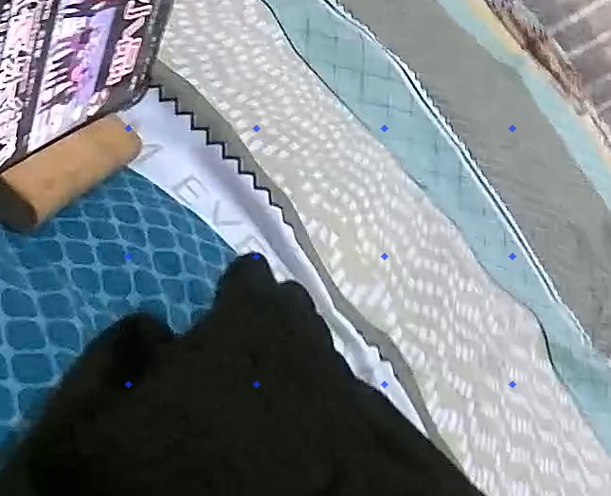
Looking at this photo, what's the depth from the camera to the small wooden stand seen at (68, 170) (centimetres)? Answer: 23.0 cm
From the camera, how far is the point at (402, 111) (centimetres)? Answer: 59.3 cm
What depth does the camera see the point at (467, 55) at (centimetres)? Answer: 71.5 cm
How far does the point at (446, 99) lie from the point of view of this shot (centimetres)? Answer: 63.9 cm
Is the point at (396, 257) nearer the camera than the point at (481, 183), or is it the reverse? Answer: The point at (396, 257)
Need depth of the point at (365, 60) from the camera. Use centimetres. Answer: 58.8 cm
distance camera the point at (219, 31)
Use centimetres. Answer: 44.6 cm
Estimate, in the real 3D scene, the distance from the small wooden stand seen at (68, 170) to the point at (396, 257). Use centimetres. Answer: 23.5 cm
